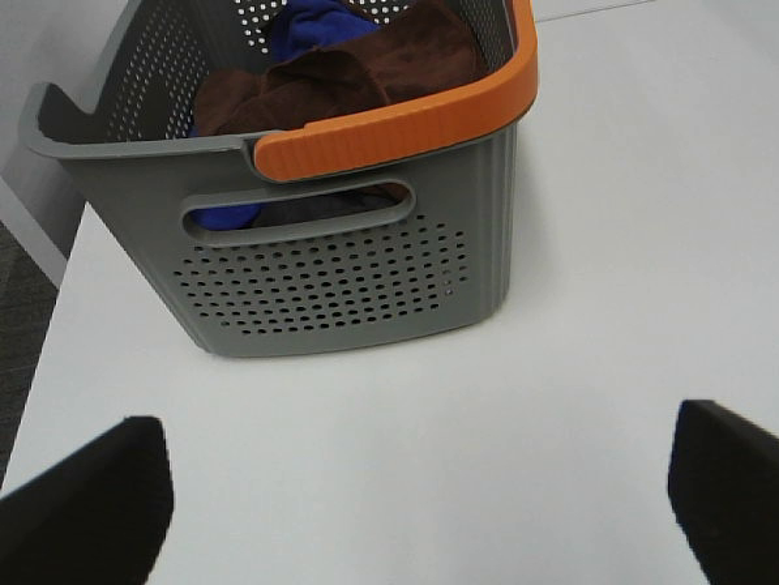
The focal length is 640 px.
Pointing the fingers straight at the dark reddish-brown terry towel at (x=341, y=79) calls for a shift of 0.051 m left and 0.044 m up.
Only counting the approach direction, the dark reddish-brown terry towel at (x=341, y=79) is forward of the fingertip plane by 0.424 m.
